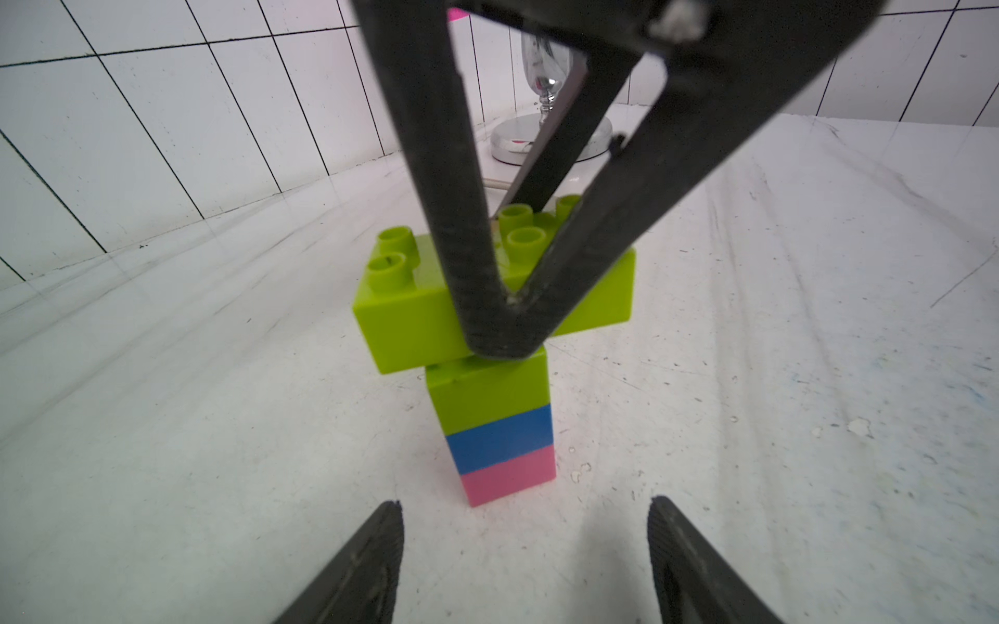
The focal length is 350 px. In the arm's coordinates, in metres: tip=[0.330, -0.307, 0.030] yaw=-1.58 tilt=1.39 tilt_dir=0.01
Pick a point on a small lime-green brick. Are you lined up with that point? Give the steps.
Small lime-green brick: pixel (486, 388)
Going straight down, the gripper lands at: (517, 511)
Gap right in the picture ≈ -0.004 m
Gap up in the picture ≈ 0.013 m
Picture right, in the arm's axes = (cos(yaw), sin(yaw)) = (cos(-1.58), sin(-1.58)) = (-0.009, -1.000)
Picture up, in the arm's axes = (-sin(yaw), cos(yaw)) = (1.000, -0.009)
Move = gap right * picture right + gap up * picture up = -0.004 * (-0.009, -1.000) + 0.013 * (1.000, -0.009) = (0.013, 0.004) m
Target = tip + move = (0.330, -0.307) + (0.013, 0.004) = (0.343, -0.303) m
Length of the move = sqrt(0.013^2 + 0.004^2) = 0.014 m
Lined up (within 0.02 m)? 0.014 < 0.02, so yes
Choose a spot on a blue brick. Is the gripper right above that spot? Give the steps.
Blue brick: pixel (499, 438)
Going straight down, the gripper lands at: (517, 511)
Gap right in the picture ≈ -0.003 m
Gap up in the picture ≈ 0.014 m
Picture right, in the arm's axes = (cos(yaw), sin(yaw)) = (cos(-1.58), sin(-1.58)) = (-0.009, -1.000)
Picture up, in the arm's axes = (-sin(yaw), cos(yaw)) = (1.000, -0.009)
Move = gap right * picture right + gap up * picture up = -0.003 * (-0.009, -1.000) + 0.014 * (1.000, -0.009) = (0.014, 0.003) m
Target = tip + move = (0.330, -0.307) + (0.014, 0.003) = (0.344, -0.304) m
Length of the move = sqrt(0.014^2 + 0.003^2) = 0.014 m
Lined up (within 0.02 m)? 0.014 < 0.02, so yes
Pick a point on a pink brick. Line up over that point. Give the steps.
Pink brick: pixel (508, 476)
Going straight down, the gripper lands at: (517, 511)
Gap right in the picture ≈ -0.003 m
Gap up in the picture ≈ 0.014 m
Picture right, in the arm's axes = (cos(yaw), sin(yaw)) = (cos(-1.58), sin(-1.58)) = (-0.009, -1.000)
Picture up, in the arm's axes = (-sin(yaw), cos(yaw)) = (1.000, -0.009)
Move = gap right * picture right + gap up * picture up = -0.003 * (-0.009, -1.000) + 0.014 * (1.000, -0.009) = (0.014, 0.003) m
Target = tip + move = (0.330, -0.307) + (0.014, 0.003) = (0.344, -0.304) m
Length of the move = sqrt(0.014^2 + 0.003^2) = 0.014 m
Lined up before moving (within 0.02 m)? 0.014 < 0.02, so yes
